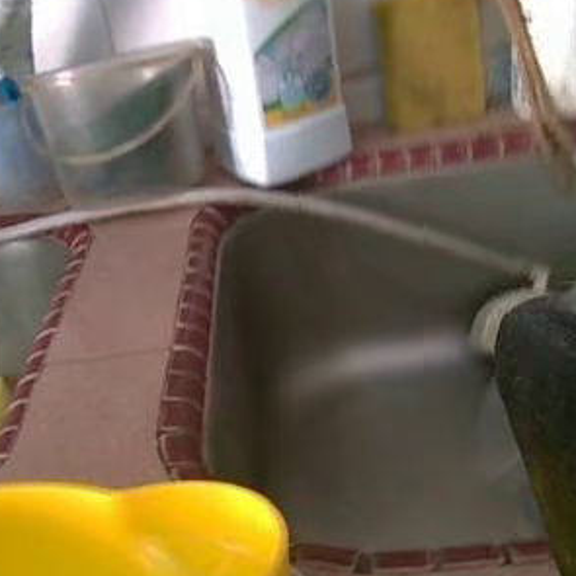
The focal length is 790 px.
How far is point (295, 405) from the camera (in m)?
0.533
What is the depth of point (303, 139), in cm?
49.6
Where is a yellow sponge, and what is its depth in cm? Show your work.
Position in the image: (428, 28)
Opposite edges: (383, 64), (480, 51)
Size in the image = sqrt((480 - 383)**2 + (64 - 51)**2) = 98 px
Real size ~ 6.4 cm
Distance = focal length * real size / size in the image = 790 * 6.4 / 98 = 51.6 cm
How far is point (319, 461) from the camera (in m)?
0.501
